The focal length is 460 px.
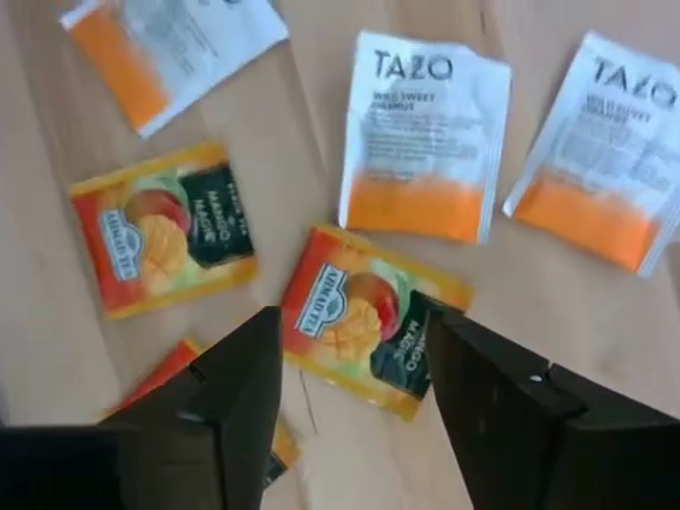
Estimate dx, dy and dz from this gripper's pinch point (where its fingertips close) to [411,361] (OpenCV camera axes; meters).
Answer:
(0.026, 0.029, 0.097)

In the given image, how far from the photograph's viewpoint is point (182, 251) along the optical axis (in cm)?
20.9

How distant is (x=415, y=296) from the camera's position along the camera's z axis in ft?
0.67

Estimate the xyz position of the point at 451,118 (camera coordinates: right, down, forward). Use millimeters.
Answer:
(46, -57, 194)

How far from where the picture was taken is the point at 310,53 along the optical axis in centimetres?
20.2

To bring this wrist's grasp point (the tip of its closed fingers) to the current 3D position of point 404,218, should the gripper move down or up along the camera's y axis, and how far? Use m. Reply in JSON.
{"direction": "up", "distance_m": 0.034}

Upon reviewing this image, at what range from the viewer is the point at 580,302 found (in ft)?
0.67

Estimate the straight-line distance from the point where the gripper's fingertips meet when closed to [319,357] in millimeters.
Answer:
105

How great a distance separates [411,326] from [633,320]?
9.6 cm

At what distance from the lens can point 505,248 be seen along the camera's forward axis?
0.20 m

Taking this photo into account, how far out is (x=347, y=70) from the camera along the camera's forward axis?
20.1cm

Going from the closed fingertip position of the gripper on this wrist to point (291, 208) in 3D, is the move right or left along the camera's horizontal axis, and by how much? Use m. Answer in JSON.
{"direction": "left", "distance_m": 0.028}

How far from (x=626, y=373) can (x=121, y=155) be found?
0.25 metres

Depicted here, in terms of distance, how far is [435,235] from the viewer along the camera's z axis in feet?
0.66

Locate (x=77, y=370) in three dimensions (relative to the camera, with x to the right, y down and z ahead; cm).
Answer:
(-12.8, 5.6, 21.8)

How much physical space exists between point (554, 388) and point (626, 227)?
0.16 m

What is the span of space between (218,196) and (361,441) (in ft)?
0.43

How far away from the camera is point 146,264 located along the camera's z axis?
0.689ft

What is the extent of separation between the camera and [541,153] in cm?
19.8

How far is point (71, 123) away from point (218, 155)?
73 mm

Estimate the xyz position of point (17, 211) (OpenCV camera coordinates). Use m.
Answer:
(-0.156, -0.021, 0.214)

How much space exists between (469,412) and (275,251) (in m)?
0.14
